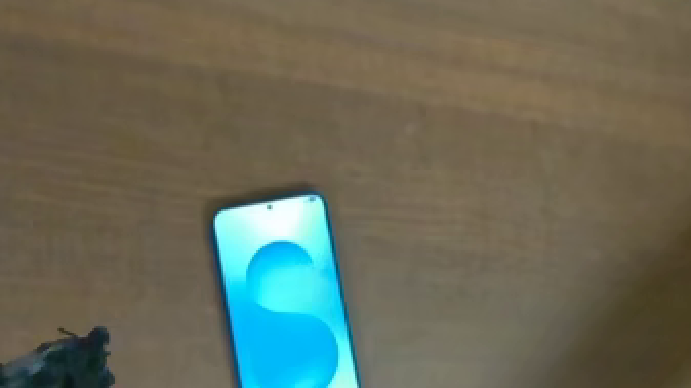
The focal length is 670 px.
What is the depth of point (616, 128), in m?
0.565
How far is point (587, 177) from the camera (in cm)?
54.5
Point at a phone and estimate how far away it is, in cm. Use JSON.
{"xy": [296, 370], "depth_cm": 42.6}
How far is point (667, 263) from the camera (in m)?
0.560
